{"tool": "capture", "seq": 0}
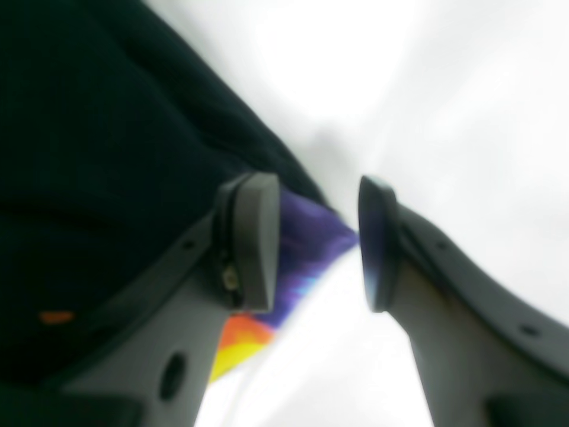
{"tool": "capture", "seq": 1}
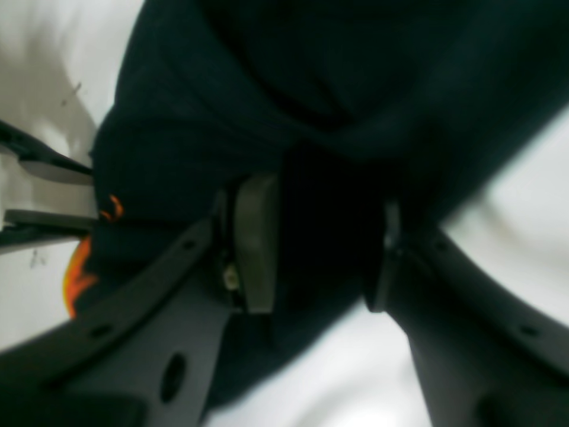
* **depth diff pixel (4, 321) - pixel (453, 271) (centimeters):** 19.8
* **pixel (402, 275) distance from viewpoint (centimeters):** 8.5
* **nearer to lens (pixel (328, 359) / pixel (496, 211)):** pixel (496, 211)
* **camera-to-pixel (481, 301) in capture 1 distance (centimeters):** 5.8
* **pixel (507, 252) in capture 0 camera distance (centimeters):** 18.2
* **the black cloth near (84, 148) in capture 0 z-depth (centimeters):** 16.7
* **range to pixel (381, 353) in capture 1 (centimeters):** 13.7
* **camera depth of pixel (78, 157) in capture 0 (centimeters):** 16.8
